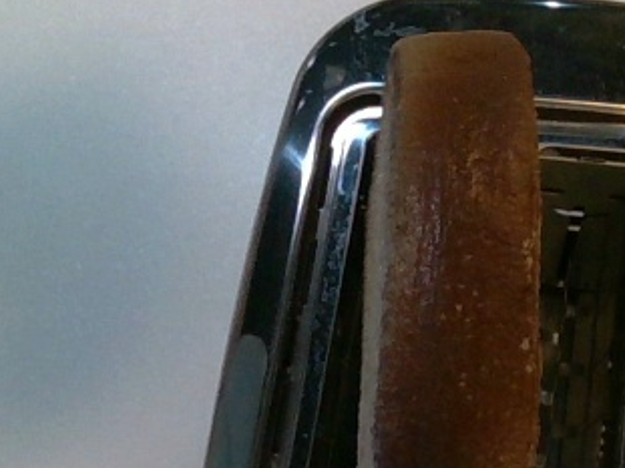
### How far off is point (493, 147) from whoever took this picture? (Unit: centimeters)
9.2cm

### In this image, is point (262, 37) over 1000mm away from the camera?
no

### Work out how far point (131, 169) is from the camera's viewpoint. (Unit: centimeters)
48.9cm

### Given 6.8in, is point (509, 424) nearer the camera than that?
yes

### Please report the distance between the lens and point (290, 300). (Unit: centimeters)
24.6cm

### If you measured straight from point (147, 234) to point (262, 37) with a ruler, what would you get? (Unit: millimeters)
140mm

